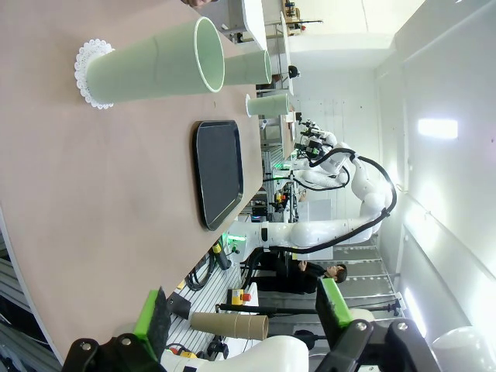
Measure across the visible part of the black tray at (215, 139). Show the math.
Physical size ~ 26.5 cm
Edges: (214, 121), (223, 220)
Size in pixels = sqrt((223 - 214)**2 + (220 - 121)**2) = 99 px
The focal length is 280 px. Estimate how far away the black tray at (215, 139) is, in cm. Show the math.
Distance = focal length * physical size / size in pixels = 280 * 26.5 / 99 = 74.9 cm
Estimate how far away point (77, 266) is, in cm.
28.2
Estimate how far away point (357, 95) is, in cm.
419.5
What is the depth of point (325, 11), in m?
3.469
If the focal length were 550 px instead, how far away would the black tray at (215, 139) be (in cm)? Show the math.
Distance = focal length * physical size / size in pixels = 550 * 26.5 / 99 = 147.2 cm
